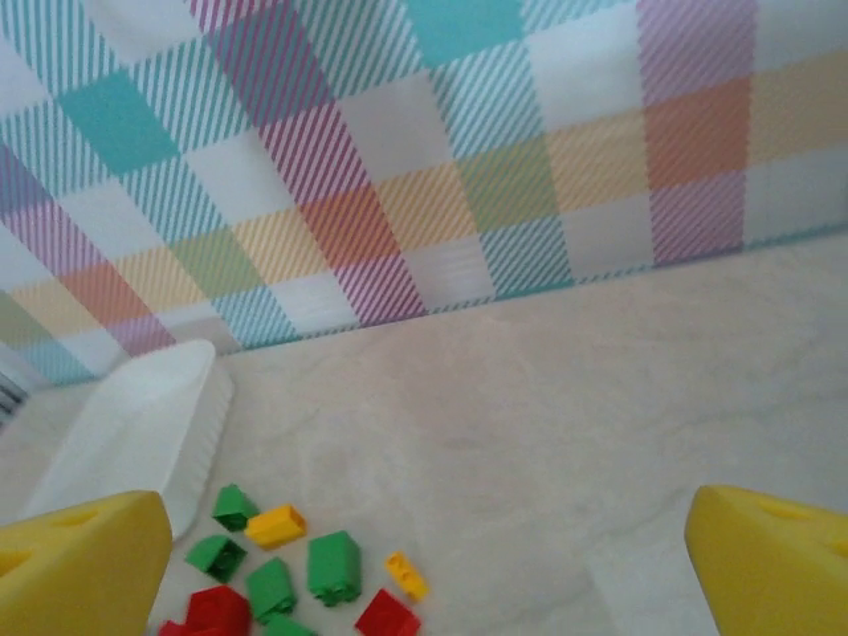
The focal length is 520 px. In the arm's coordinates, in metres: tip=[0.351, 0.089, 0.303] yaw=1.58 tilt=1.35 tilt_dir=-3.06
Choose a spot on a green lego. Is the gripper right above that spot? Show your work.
Green lego: at (334, 562)
Where the gripper would land: below the picture
Error right in the picture ≈ -0.156 m
Error up in the picture ≈ 0.132 m
Picture right, in the arm's axes = (cos(yaw), sin(yaw)) = (cos(1.58), sin(1.58)) = (-0.009, 1.000)
Picture up, in the arm's axes = (-sin(yaw), cos(yaw)) = (-1.000, -0.009)
Move = error right × picture right + error up × picture up = -0.156 × (-0.009, 1.000) + 0.132 × (-1.000, -0.009) = (-0.131, -0.157) m
Goal = tip + move = (0.351, 0.089) + (-0.131, -0.157) = (0.220, -0.068) m
Length of the move = √((-0.131)² + (-0.157)²) = 0.204 m
Lined up (within 0.02 m)? 0.204 ≥ 0.02, so no
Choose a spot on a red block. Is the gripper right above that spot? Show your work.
Red block: at (380, 610)
Where the gripper would land: below the picture
Error right in the picture ≈ -0.120 m
Error up in the picture ≈ 0.097 m
Picture right, in the arm's axes = (cos(yaw), sin(yaw)) = (cos(1.58), sin(1.58)) = (-0.009, 1.000)
Picture up, in the arm's axes = (-sin(yaw), cos(yaw)) = (-1.000, -0.009)
Move = error right × picture right + error up × picture up = -0.120 × (-0.009, 1.000) + 0.097 × (-1.000, -0.009) = (-0.096, -0.121) m
Goal = tip + move = (0.351, 0.089) + (-0.096, -0.121) = (0.255, -0.032) m
Length of the move = √((-0.096)² + (-0.121)²) = 0.154 m
Lined up (within 0.02 m)? 0.154 ≥ 0.02, so no
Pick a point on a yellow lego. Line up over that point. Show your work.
Yellow lego: at (278, 526)
Where the gripper would land: below the picture
Error right in the picture ≈ -0.213 m
Error up in the picture ≈ 0.173 m
Picture right, in the arm's axes = (cos(yaw), sin(yaw)) = (cos(1.58), sin(1.58)) = (-0.009, 1.000)
Picture up, in the arm's axes = (-sin(yaw), cos(yaw)) = (-1.000, -0.009)
Move = error right × picture right + error up × picture up = -0.213 × (-0.009, 1.000) + 0.173 × (-1.000, -0.009) = (-0.171, -0.215) m
Goal = tip + move = (0.351, 0.089) + (-0.171, -0.215) = (0.180, -0.126) m
Length of the move = √((-0.171)² + (-0.215)²) = 0.275 m
Lined up to begin with (within 0.02 m)? 0.275 ≥ 0.02, so no
